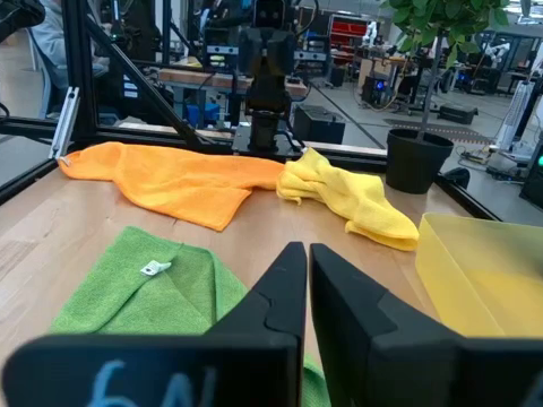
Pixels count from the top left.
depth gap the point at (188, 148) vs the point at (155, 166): 134 mm
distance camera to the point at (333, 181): 551 mm
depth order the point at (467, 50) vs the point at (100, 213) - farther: the point at (467, 50)
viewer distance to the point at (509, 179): 3700 mm
